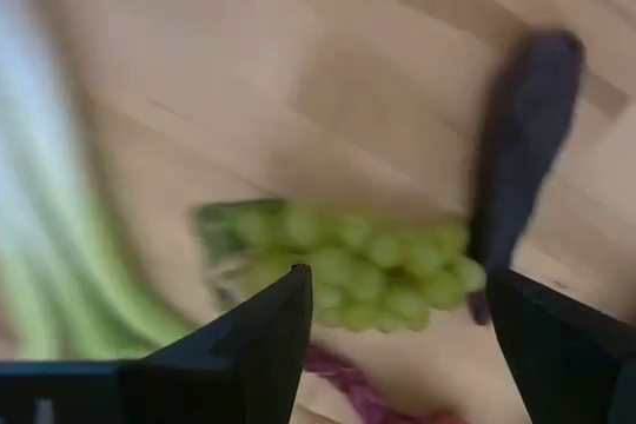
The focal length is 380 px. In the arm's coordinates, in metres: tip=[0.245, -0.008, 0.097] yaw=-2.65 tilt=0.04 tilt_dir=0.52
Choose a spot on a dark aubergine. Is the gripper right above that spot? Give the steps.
Dark aubergine: pixel (527, 140)
Going straight down, the gripper lands at: (396, 181)
Offset right in the image: about 0.058 m
Offset up in the image: about 0.027 m
Image right, in the arm's axes = (cos(yaw), sin(yaw)) = (cos(-2.65), sin(-2.65)) = (-0.882, -0.472)
Image up, in the arm's axes = (-sin(yaw), cos(yaw)) = (0.472, -0.882)
Move = offset right * image right + offset up * image up = 0.058 * (-0.882, -0.472) + 0.027 * (0.472, -0.882) = (-0.038, -0.051) m
Target = tip + move = (0.245, -0.008) + (-0.038, -0.051) = (0.207, -0.059) m
Distance to move = sqrt((-0.038)^2 + (-0.051)^2) = 0.064 m
Lined up (within 0.02 m)? 0.064 >= 0.02, so no
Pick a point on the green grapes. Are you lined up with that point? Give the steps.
Green grapes: pixel (348, 271)
Going straight down, the gripper lands at: (396, 181)
Offset right in the image: about -0.022 m
Offset up in the image: about -0.031 m
Image right, in the arm's axes = (cos(yaw), sin(yaw)) = (cos(-2.65), sin(-2.65)) = (-0.882, -0.472)
Image up, in the arm's axes = (-sin(yaw), cos(yaw)) = (0.472, -0.882)
Move = offset right * image right + offset up * image up = -0.022 * (-0.882, -0.472) + (-0.031) * (0.472, -0.882) = (0.005, 0.038) m
Target = tip + move = (0.245, -0.008) + (0.005, 0.038) = (0.250, 0.030) m
Distance to move = sqrt(0.005^2 + 0.038^2) = 0.038 m
Lined up (within 0.02 m)? 0.038 >= 0.02, so no
